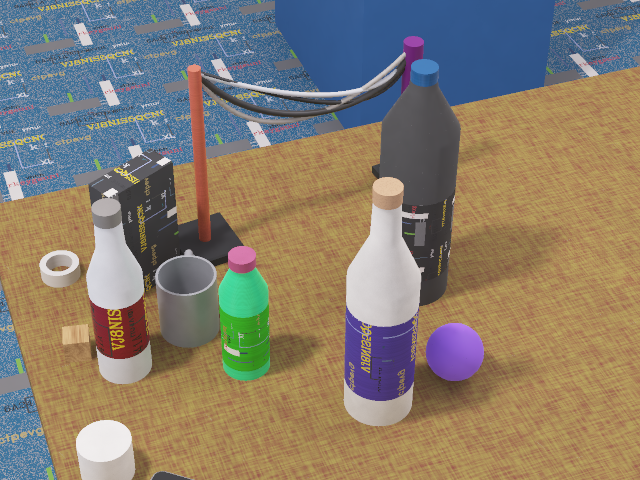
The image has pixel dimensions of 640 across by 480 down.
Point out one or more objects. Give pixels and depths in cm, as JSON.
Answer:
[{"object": "bottle", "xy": [117, 300], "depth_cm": 142.9}, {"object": "cylinder", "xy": [105, 451], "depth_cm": 137.3}]

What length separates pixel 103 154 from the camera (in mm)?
2896

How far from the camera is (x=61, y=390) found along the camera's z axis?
150.3 centimetres

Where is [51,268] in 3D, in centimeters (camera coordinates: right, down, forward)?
(-33.1, 3.5, 165.7)

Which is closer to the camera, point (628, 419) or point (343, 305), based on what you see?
point (628, 419)

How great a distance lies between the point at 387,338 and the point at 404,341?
2.3cm

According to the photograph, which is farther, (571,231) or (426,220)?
(571,231)

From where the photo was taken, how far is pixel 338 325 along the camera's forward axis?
5.200 ft

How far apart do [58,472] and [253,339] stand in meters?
0.251

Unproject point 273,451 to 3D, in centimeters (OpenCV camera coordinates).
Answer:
(-5.0, 22.6, 143.6)

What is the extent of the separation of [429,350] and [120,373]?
34.5 centimetres

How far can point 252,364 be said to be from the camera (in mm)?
1501

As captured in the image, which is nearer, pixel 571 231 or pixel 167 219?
pixel 167 219

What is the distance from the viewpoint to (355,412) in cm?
146.5

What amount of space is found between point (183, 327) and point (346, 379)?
8.18 inches

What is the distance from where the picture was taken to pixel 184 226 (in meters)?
1.700

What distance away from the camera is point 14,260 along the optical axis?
1671 mm

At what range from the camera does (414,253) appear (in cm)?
155.6
